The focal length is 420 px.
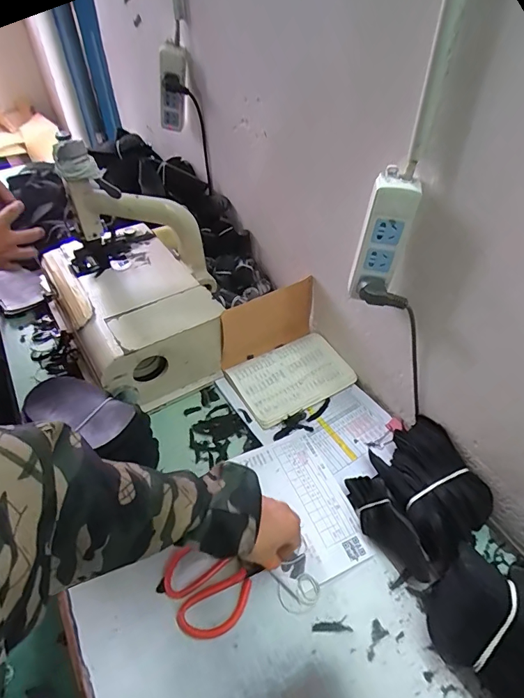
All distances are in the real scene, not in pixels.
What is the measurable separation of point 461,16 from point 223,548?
1.829 ft

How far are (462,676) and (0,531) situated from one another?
1.675 ft

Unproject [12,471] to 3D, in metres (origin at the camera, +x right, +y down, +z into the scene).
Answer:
(-0.172, 0.085, 0.289)

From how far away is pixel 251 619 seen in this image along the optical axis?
0.508 meters

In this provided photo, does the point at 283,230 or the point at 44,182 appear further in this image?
the point at 44,182

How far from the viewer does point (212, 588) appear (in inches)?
20.71

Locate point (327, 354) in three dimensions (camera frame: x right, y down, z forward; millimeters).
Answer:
(124, 10, 789)

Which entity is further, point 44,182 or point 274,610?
point 44,182

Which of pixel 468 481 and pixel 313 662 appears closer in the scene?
pixel 313 662

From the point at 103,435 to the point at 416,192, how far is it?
1.588ft

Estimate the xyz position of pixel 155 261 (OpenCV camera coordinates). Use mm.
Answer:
(-193, -159, 762)

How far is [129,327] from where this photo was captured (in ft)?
2.206

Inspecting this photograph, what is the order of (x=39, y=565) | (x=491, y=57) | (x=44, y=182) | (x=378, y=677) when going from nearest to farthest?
1. (x=39, y=565)
2. (x=491, y=57)
3. (x=378, y=677)
4. (x=44, y=182)

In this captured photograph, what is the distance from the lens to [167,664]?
18.91 inches

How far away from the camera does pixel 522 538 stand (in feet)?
1.821

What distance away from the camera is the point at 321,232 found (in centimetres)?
76.6

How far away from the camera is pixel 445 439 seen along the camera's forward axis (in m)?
0.611

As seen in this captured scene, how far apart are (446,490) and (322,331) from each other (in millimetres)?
362

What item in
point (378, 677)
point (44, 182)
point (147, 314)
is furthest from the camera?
point (44, 182)

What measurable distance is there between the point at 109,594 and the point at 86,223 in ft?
1.785

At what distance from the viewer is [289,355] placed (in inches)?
30.54

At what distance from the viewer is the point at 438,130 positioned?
0.426 meters

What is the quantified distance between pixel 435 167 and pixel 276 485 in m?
0.463
